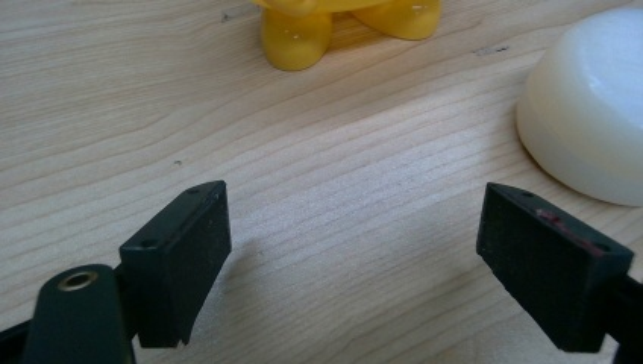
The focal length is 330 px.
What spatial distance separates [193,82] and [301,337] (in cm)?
11.4

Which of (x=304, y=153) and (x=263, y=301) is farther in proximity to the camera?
(x=304, y=153)

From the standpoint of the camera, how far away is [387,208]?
0.116 metres

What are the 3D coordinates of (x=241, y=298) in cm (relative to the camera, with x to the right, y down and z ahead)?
(-2.5, 3.6, 10.1)

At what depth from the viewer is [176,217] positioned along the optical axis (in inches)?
2.80

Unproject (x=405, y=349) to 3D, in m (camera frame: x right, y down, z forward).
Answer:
(0.024, 0.049, 0.095)

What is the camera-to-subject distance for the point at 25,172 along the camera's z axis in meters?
0.122

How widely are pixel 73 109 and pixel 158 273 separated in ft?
0.380

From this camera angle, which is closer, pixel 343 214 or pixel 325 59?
pixel 343 214

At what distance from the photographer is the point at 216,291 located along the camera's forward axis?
102 millimetres

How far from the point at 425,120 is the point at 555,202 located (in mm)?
56

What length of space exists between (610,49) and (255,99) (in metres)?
0.124

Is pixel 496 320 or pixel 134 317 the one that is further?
pixel 496 320

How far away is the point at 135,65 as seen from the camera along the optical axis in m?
0.150

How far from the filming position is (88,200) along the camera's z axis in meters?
0.117

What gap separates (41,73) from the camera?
147 mm

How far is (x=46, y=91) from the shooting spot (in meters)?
0.142

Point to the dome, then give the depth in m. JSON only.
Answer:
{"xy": [589, 106], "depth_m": 0.099}
